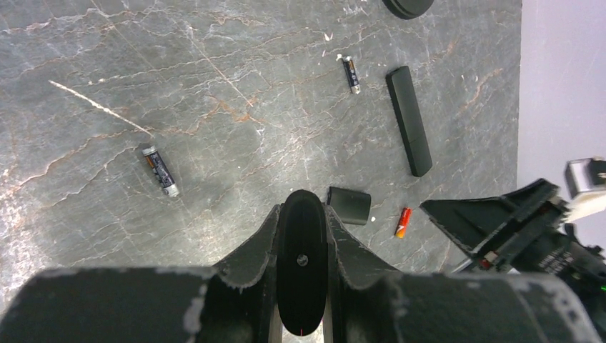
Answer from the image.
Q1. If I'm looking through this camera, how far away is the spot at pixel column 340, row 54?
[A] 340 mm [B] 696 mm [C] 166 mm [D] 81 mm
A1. [A]

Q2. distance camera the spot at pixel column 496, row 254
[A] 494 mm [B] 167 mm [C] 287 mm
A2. [C]

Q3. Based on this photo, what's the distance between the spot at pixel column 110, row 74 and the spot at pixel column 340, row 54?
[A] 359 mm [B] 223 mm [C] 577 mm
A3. [B]

